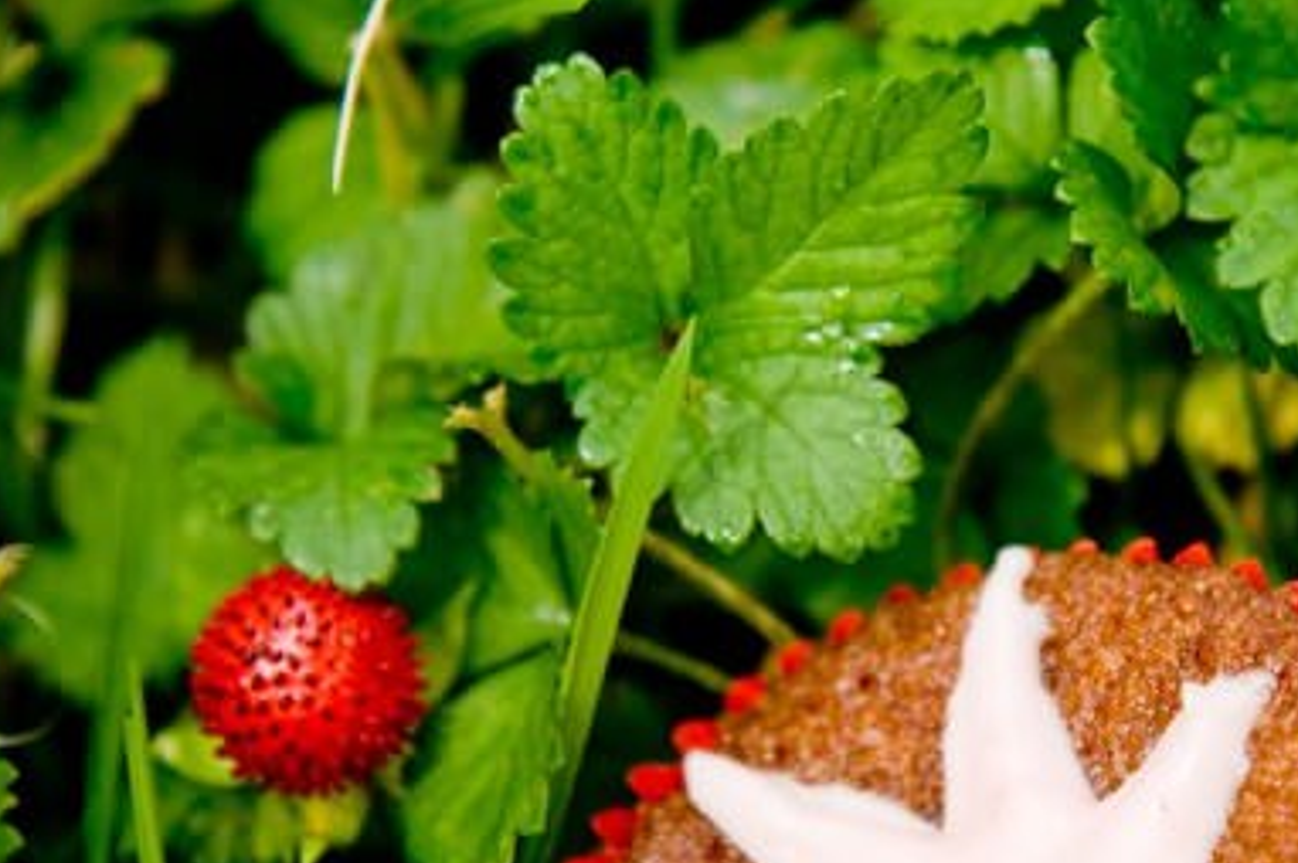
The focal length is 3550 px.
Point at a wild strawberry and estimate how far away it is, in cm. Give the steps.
Position in the image: (307, 684)
Endpoints: (198, 640), (416, 725)
Size in pixels = sqrt((416 - 198)**2 + (725 - 640)**2) = 234 px
Real size ~ 1.6 cm
Depth = focal length * real size / size in pixels = 3550 * 1.6 / 234 = 24.3 cm
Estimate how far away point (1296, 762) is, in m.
0.216
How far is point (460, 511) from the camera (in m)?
0.261
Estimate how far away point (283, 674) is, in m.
0.246
